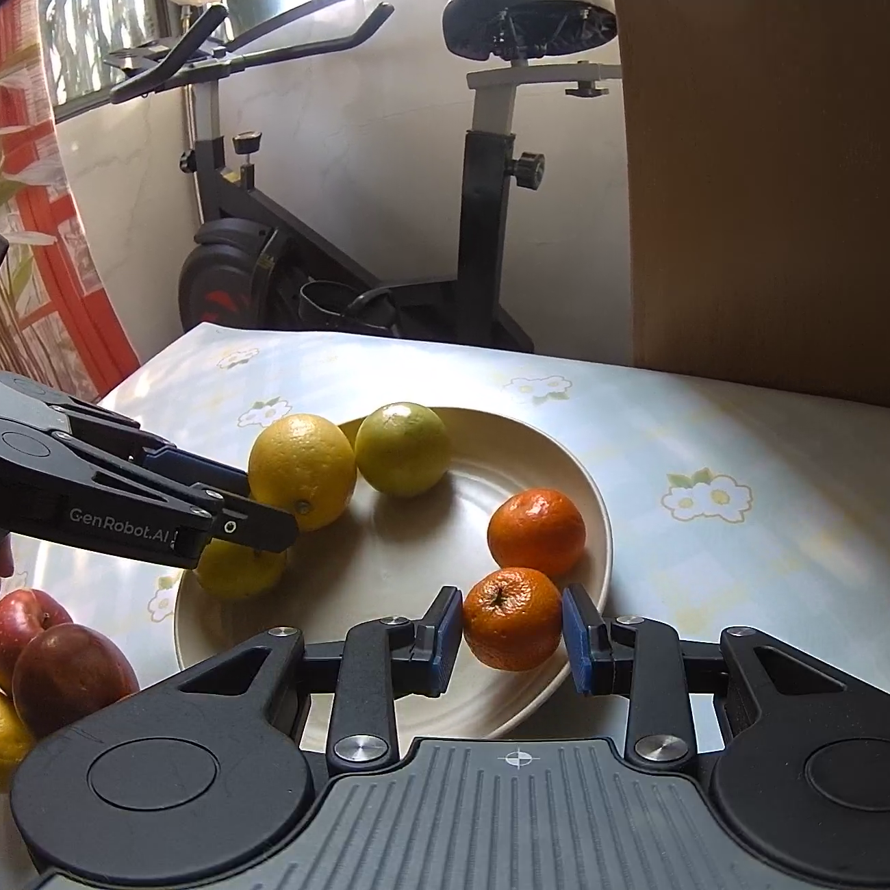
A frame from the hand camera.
How wide is the green-yellow fruit located at x=400, y=446 from the gripper's point of view? Answer in a sentence.
The estimated width of the green-yellow fruit located at x=400, y=446 is 4.7 cm.
Say how far the green-yellow fruit located at x=400, y=446 is from the plate located at x=389, y=554. Answer in a sentence.
Measured point to point, the green-yellow fruit located at x=400, y=446 and the plate located at x=389, y=554 are 5.1 cm apart.
